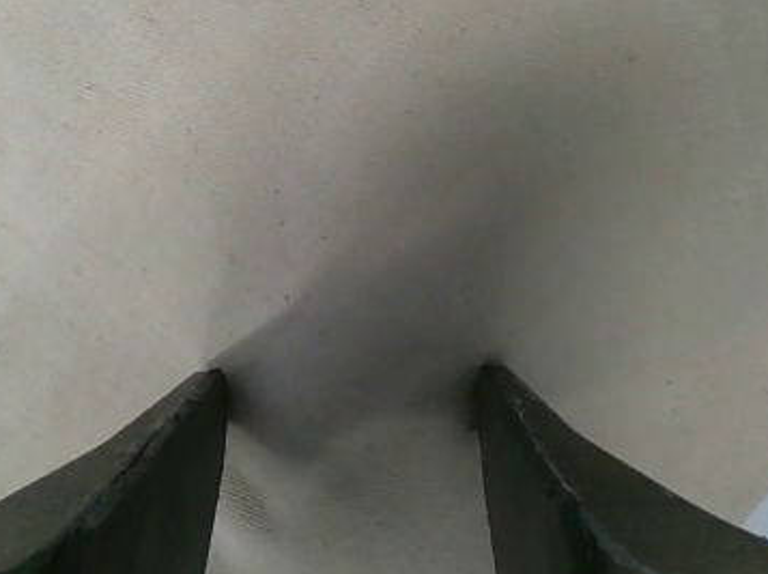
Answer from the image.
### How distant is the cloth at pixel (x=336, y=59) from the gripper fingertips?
56 millimetres

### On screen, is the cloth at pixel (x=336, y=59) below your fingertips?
no

